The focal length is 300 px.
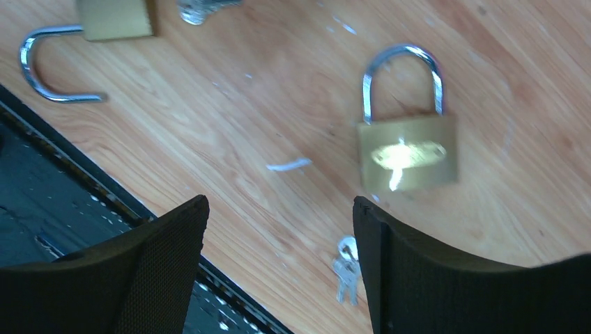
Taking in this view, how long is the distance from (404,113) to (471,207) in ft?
0.297

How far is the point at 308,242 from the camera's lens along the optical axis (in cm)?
24.6

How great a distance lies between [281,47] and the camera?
0.706ft

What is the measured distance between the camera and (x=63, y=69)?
23.1 centimetres

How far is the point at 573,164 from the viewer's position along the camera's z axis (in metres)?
0.216

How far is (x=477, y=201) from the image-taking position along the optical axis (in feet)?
0.746

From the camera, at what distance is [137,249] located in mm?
82

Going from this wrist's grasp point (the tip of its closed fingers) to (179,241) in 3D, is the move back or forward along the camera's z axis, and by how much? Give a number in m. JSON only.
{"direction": "back", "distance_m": 0.038}

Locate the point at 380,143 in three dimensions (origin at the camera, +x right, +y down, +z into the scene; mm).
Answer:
(62, -15, 211)

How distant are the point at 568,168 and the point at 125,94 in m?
0.336

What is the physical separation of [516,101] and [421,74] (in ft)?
0.229

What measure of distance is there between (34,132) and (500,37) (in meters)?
0.365

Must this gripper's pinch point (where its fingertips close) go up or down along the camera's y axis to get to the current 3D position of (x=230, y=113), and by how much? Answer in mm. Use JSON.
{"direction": "up", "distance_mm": 59}

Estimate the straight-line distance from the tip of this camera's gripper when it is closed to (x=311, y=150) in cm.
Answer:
8.8

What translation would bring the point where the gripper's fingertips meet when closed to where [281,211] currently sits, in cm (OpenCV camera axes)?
(-0.3, 1.8, 9.3)

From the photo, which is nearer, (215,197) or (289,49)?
(289,49)

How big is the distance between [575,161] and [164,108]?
30.8 cm

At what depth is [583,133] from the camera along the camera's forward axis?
0.693ft

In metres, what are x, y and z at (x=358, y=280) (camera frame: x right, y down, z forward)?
(0.055, 0.096, 0.249)

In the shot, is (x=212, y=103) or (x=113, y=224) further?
(x=113, y=224)

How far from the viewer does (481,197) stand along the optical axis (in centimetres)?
22.7

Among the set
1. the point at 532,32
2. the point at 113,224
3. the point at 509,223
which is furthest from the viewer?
the point at 113,224

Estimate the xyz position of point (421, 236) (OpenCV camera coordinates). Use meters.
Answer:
(0.041, 0.023, 0.094)

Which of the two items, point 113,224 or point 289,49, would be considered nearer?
point 289,49

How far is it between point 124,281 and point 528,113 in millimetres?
259

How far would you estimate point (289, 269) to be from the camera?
25.2cm

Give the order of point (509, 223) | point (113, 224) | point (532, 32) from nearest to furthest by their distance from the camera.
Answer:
point (532, 32) < point (509, 223) < point (113, 224)
